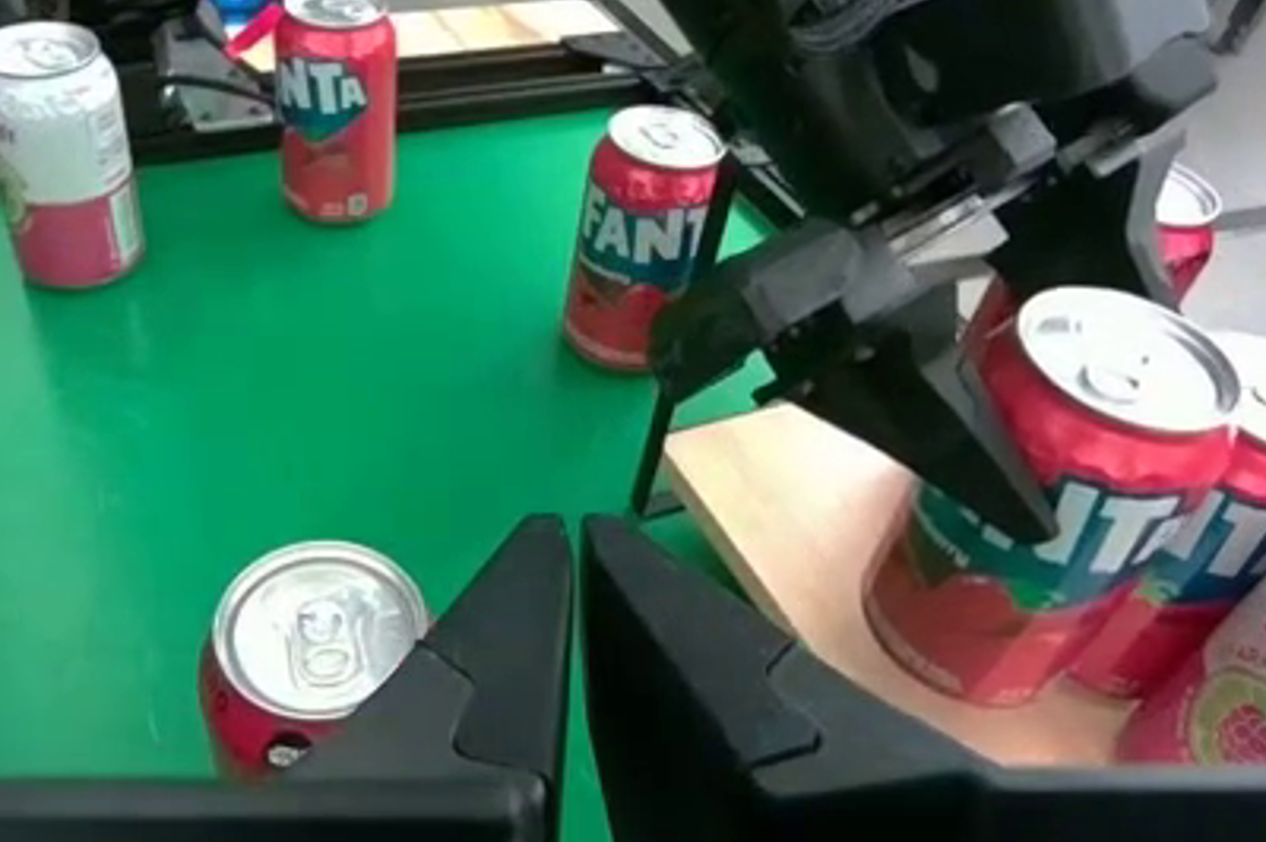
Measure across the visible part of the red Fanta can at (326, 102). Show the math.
True size ≈ 6.1 cm
Edge pixels: (280, 102), (394, 102)
Apparent size = 394 - 280 = 114 px
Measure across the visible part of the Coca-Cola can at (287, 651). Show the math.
True size ≈ 6.1 cm
Edge pixels: (210, 725), (387, 557)
Apparent size = sqrt((387 - 210)^2 + (725 - 557)^2) = 244 px
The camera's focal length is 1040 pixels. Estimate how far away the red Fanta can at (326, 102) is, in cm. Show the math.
Depth = focal length * true size / apparent size = 1040 * 6.1 / 114 = 55.6 cm
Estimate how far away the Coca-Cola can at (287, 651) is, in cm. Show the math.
Depth = focal length * true size / apparent size = 1040 * 6.1 / 244 = 26.0 cm
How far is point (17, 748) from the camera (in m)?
0.36
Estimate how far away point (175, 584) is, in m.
0.41
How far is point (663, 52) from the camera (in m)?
0.84
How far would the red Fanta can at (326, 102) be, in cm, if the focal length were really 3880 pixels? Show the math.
Depth = focal length * true size / apparent size = 3880 * 6.1 / 114 = 207.6 cm
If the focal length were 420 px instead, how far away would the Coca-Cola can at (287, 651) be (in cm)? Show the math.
Depth = focal length * true size / apparent size = 420 * 6.1 / 244 = 10.5 cm
